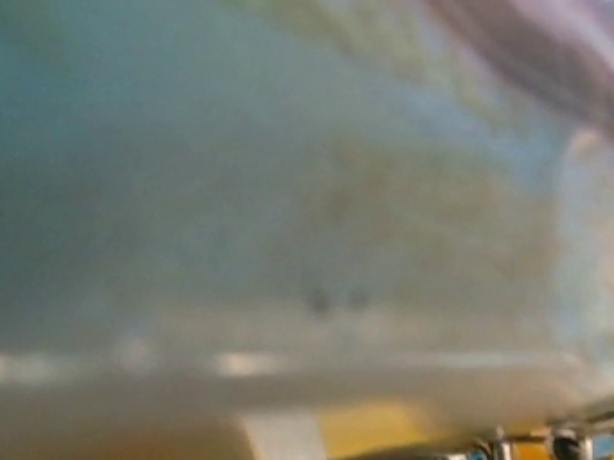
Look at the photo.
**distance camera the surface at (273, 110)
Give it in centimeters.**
5.3 cm

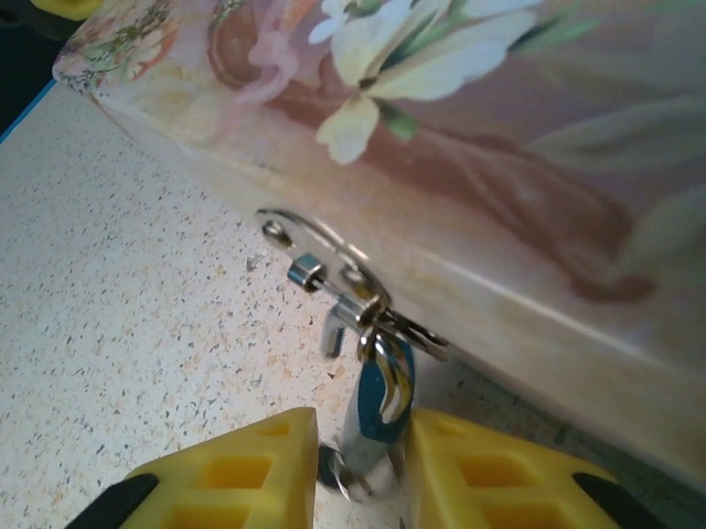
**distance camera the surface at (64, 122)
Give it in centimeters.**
38.8 cm

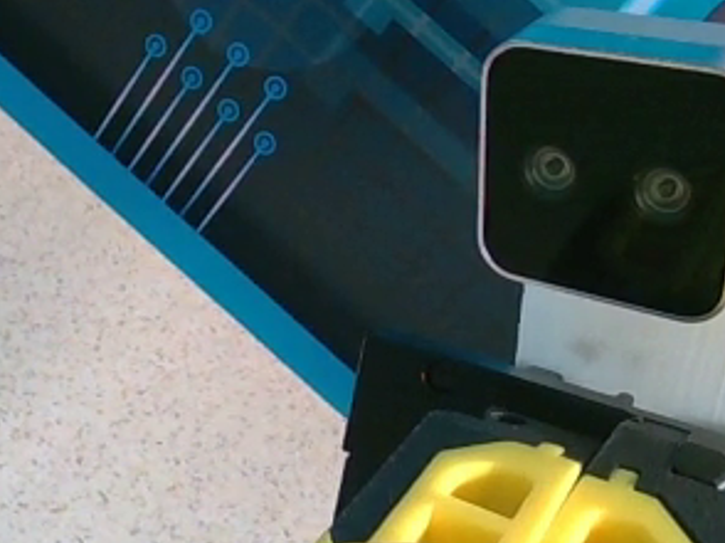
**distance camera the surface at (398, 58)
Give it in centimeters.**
66.7 cm

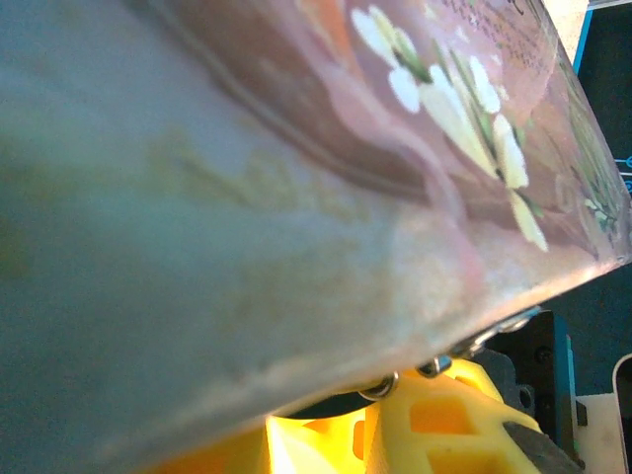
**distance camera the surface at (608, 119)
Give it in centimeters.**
57.5 cm

